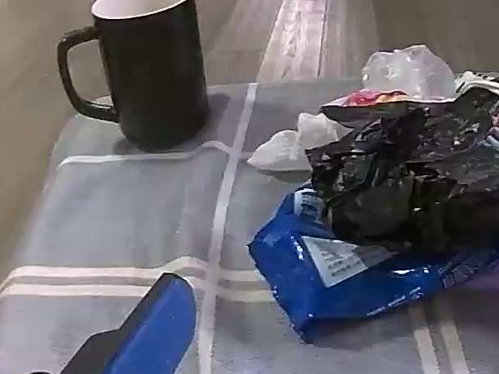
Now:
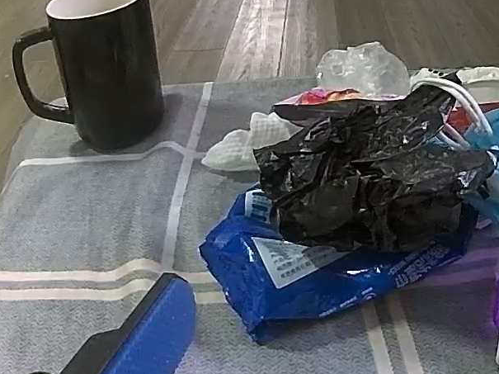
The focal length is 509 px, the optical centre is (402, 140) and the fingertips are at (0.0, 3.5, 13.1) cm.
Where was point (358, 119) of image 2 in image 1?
[409, 120]
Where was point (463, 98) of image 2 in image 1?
out of view
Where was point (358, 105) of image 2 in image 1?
[407, 106]
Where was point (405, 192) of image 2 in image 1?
[459, 192]
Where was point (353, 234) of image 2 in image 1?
[405, 233]
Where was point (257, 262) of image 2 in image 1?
[307, 260]
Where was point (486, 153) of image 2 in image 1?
out of view
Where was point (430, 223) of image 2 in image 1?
[483, 224]
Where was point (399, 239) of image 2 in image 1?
[453, 240]
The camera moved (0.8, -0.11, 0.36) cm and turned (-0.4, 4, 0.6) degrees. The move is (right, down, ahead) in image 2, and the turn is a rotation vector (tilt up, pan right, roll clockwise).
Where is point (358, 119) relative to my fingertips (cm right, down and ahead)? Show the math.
Match in image 1: (409, 120)
Lens distortion: small
With the camera's turn undone = (409, 120) rotated by (0.4, -4, -0.6) degrees = (373, 117)
Shift in x = 373 - 358 = 15 px
Pixels from centre = 373 - 402 = -29 px
Depth = (focal length * move right - pixels from centre * move ahead) / shift = (509 * 0.8 - (-29) * 0.36) / 15 = (407.2 - (-10.44)) / 15 = 417.64 / 15 = 27.8 cm
Right of the camera = (x - centre x) * depth / focal length = (358 - 402) * 27.8 / 509 = -2.4 cm
Down from the camera = (y - centre y) * depth / focal length = (119 - 140) * 27.8 / 509 = -1.1 cm
Offset = (right, down, depth) - fingertips = (-2.4, -1.1, 27.8) - (0.0, 3.5, 13.1) = (-2.4, -4.6, 14.7) cm
Would closing now pinch that exact spot? no
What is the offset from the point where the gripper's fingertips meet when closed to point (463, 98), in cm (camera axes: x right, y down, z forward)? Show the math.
Match in image 1: out of view, so can't triangulate
Depth: about 25.8 cm
Right of the camera = (x - centre x) * depth / focal length = (463 - 402) * 25.8 / 509 = 3.1 cm
Down from the camera = (y - centre y) * depth / focal length = (98 - 140) * 25.8 / 509 = -2.1 cm
Offset = (right, down, depth) - fingertips = (3.1, -2.1, 25.8) - (0.0, 3.5, 13.1) = (3.1, -5.6, 12.7) cm
Would closing now pinch that exact spot? no
